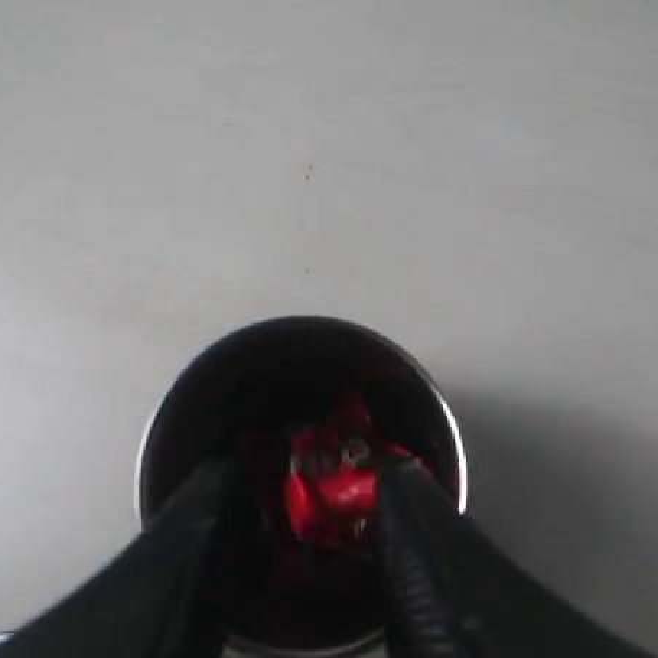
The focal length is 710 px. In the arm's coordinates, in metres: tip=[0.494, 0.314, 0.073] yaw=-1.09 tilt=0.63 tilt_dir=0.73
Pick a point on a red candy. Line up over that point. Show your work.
Red candy: at (336, 492)
Spot straight below the gripper: (338, 503)
Offset right in the picture ≈ 0.000 m
Offset up in the picture ≈ 0.002 m
Picture right, in the arm's axes = (cos(yaw), sin(yaw)) = (cos(-1.09), sin(-1.09)) = (0.462, -0.887)
Picture up, in the arm's axes = (-sin(yaw), cos(yaw)) = (0.887, 0.462)
Move = offset right · picture right + offset up · picture up = 0.000 · (0.462, -0.887) + 0.002 · (0.887, 0.462) = (0.002, 0.001) m
Target = tip + move = (0.494, 0.314) + (0.002, 0.001) = (0.496, 0.315) m
Length of the move = √(0.002² + 0.001²) = 0.002 m
Already lined up (within 0.02 m)? 0.002 < 0.02, so yes
